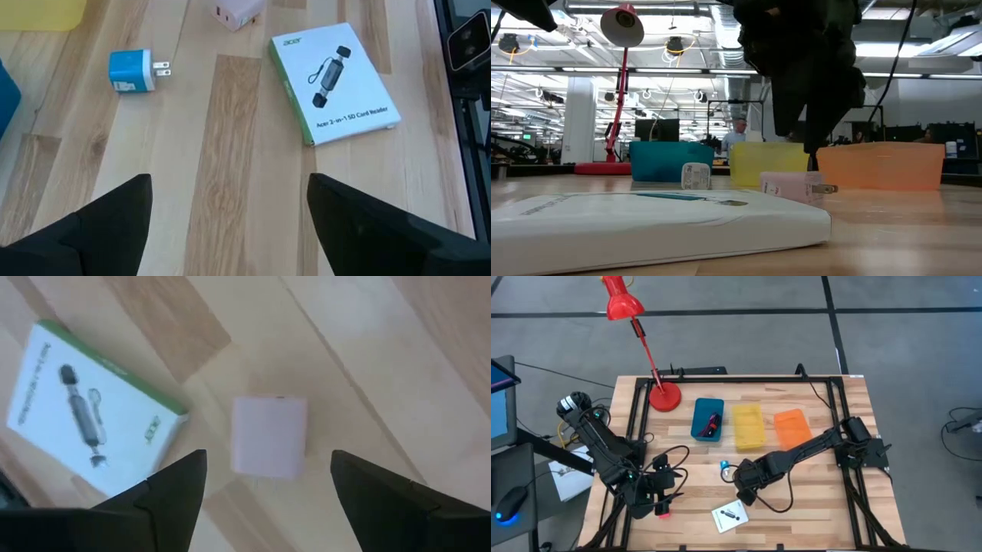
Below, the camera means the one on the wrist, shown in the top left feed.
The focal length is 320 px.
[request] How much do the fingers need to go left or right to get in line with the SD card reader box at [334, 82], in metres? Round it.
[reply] 0.11 m to the right.
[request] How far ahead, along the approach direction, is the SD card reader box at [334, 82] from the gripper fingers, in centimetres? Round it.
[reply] Approx. 20 cm.
